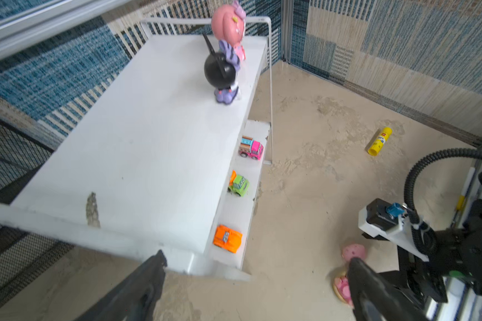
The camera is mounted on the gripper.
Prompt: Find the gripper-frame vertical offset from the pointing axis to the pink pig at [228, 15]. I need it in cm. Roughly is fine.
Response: The up/down move of the end effector in its own frame that lines it up with the pink pig at [228, 15] is 13 cm up.

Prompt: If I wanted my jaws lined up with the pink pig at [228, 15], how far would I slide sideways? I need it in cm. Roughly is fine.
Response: Maybe 3 cm to the left.

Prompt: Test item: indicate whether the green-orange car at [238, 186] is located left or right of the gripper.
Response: left

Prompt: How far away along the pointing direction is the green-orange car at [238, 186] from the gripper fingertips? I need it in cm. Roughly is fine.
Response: 21 cm in the pointing direction.

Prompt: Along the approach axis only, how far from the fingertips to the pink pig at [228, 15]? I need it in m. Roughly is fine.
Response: Estimated 0.19 m.

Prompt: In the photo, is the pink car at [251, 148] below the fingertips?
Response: No.

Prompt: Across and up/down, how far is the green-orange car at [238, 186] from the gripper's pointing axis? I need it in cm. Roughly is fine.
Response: It's 3 cm to the left and 9 cm down.

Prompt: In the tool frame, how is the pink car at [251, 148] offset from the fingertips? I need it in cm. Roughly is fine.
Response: The hand-frame displacement from the fingertips to the pink car at [251, 148] is 1 cm to the left, 5 cm down and 27 cm forward.

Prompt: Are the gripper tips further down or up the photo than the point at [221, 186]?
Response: The gripper tips are further down in the photo.

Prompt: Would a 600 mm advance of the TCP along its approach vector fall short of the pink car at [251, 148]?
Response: no

